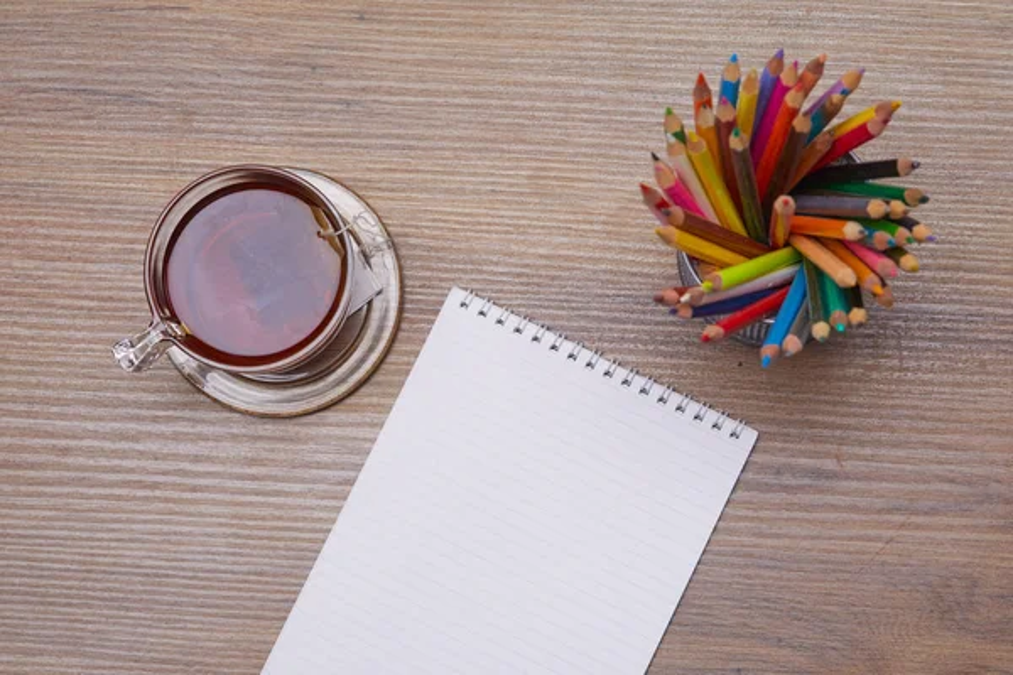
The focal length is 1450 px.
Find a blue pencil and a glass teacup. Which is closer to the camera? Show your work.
Blue pencil: at (723, 304), depth ≈ 56.4 cm
Glass teacup: at (245, 274), depth ≈ 62.7 cm
Compare the depths: 56.4 < 62.7
Closer to the camera: blue pencil
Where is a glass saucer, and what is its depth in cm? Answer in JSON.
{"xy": [345, 346], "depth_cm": 64.1}
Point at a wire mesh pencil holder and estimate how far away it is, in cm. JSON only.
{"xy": [696, 279], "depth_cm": 61.0}
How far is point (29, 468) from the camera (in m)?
0.652
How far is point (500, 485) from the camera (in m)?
0.641
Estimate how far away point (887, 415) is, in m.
0.634
